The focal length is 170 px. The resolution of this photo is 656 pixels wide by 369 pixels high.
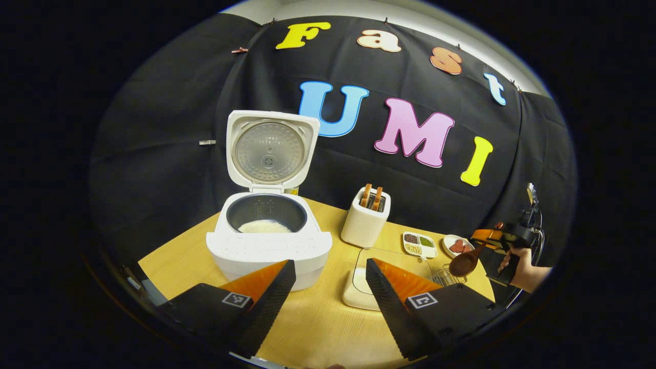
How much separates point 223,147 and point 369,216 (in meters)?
0.82

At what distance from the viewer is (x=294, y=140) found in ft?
1.28

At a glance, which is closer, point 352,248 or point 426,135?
point 352,248

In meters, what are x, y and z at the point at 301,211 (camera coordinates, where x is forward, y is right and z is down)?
(0.405, -0.071, 0.069)

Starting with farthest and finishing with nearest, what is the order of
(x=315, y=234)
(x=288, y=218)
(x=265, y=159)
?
(x=288, y=218)
(x=265, y=159)
(x=315, y=234)

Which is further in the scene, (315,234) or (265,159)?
(265,159)

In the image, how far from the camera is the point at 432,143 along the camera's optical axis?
587 mm

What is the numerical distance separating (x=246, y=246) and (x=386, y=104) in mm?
733

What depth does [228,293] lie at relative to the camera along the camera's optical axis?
6.6cm

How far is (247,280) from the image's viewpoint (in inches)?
3.73

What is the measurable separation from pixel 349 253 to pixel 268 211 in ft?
0.94

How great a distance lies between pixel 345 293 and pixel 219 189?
2.887ft

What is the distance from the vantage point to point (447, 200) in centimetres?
63.5

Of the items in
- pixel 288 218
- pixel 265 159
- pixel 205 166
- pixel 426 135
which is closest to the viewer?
pixel 265 159

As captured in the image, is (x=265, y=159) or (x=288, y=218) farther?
(x=288, y=218)

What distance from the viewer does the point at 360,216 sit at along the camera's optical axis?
0.46 m

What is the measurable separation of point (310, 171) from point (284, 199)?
0.35m

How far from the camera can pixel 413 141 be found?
61.1cm

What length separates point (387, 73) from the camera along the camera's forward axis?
53.1cm

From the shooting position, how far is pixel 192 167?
646 mm

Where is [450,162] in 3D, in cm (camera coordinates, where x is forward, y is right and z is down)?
(58.6, 55.0, -13.2)

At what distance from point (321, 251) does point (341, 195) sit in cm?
52.6

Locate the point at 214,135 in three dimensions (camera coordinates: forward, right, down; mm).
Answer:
(701, -637, -330)
